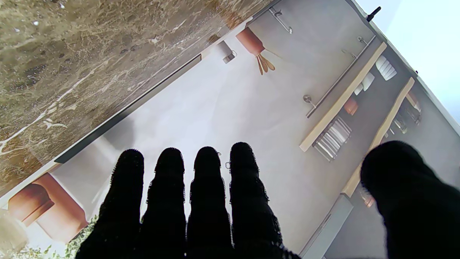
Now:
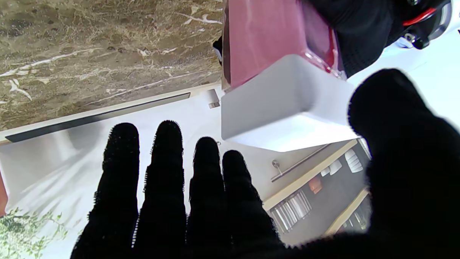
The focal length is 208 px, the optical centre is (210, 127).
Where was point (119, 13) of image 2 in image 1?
[124, 13]
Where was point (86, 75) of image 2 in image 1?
[107, 85]
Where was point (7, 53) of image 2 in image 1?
[33, 101]
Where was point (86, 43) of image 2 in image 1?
[100, 58]
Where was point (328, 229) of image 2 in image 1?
[370, 145]
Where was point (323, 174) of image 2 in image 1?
[357, 93]
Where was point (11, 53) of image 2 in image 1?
[36, 99]
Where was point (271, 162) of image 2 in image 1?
[302, 98]
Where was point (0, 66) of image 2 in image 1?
[31, 115]
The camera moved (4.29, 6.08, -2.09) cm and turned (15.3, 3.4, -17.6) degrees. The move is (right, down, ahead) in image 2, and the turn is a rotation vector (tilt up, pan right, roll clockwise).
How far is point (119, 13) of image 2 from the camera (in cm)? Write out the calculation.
Match in image 1: (124, 13)
Lens distortion: small
With the camera's turn undone = (124, 13) rotated by (-15.3, -3.4, 17.6) degrees = (147, 55)
Disparity in y = 55 - 13 = 42 px
Pixels from centre = 55 - 127 = -72 px
Depth = (focal length * move down - pixels from centre * move ahead) / disparity = (208 * 6.08 - (-72) * (-2.09)) / 42 = (1264.64 - 150.48) / 42 = 1114.16 / 42 = 26.5 cm
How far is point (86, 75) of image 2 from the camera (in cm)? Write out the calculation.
Match in image 1: (107, 85)
Lens distortion: small
With the camera's turn undone = (107, 85) rotated by (-15.3, -3.4, 17.6) degrees = (105, 109)
Disparity in y = 109 - 75 = 34 px
Pixels from centre = 109 - 127 = -18 px
Depth = (focal length * move down - pixels from centre * move ahead) / disparity = (208 * 6.08 - (-18) * (-2.09)) / 34 = (1264.64 - 37.62) / 34 = 1227.02 / 34 = 36.1 cm
